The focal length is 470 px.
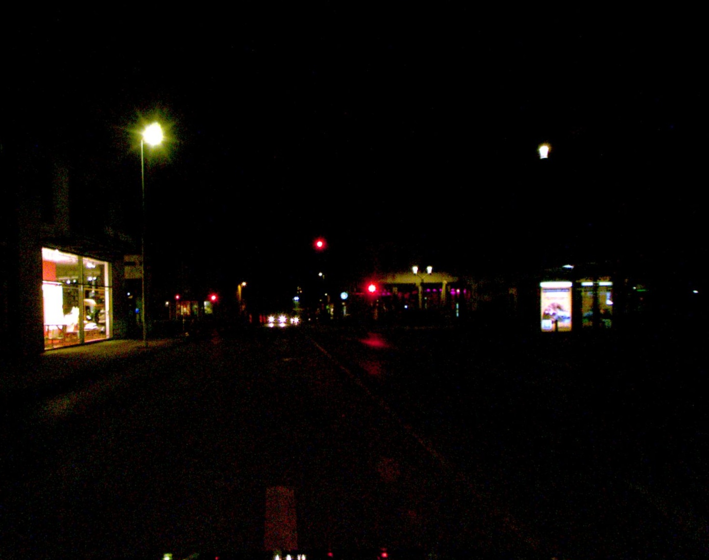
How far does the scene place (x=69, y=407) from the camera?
7236 mm

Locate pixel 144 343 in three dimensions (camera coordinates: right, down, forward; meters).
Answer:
(-9.54, 2.79, 19.43)

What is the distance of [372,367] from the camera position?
489 inches

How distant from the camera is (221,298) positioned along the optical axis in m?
50.7

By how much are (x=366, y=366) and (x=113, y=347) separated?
10.7 metres

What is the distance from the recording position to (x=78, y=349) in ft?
52.5

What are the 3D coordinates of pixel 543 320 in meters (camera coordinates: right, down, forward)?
(6.82, 1.60, 19.07)

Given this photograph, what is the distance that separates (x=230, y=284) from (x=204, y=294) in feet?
20.5

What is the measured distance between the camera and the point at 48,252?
15490mm

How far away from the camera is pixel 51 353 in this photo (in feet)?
46.4

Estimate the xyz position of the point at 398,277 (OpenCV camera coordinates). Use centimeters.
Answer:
(307, -9, 3972)

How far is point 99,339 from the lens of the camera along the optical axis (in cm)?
1906

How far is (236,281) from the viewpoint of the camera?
62.4 metres

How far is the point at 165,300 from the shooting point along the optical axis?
50.2 meters
